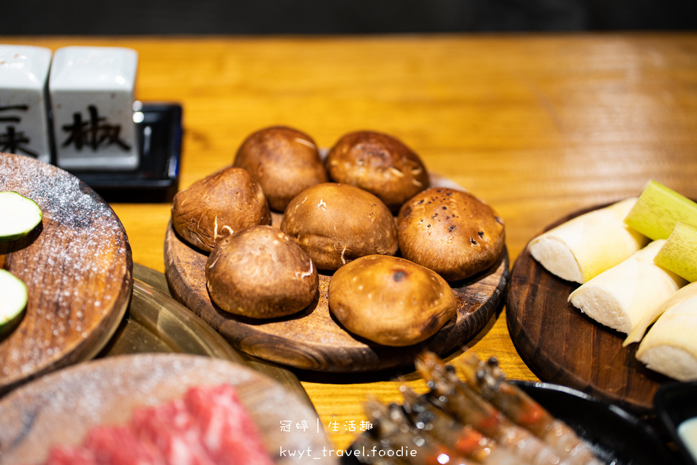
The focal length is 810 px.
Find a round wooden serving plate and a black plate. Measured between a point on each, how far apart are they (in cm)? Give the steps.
Round wooden serving plate: at (318, 320), depth ~ 38.5 cm
Black plate: at (151, 161), depth ~ 52.2 cm
Gap across the image ~ 14.2 cm
Depth gap = 52.2 - 38.5 = 13.7 cm
Straight-line distance = sqrt(gap across the image**2 + depth gap**2) = sqrt(14.2**2 + 13.7**2) = 19.7 cm
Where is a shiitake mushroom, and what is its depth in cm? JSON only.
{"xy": [390, 299], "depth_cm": 36.8}
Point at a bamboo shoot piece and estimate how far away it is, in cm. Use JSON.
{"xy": [588, 243], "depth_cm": 41.3}
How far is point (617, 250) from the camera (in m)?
0.418
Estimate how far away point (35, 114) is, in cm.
47.8
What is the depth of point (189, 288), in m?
0.395
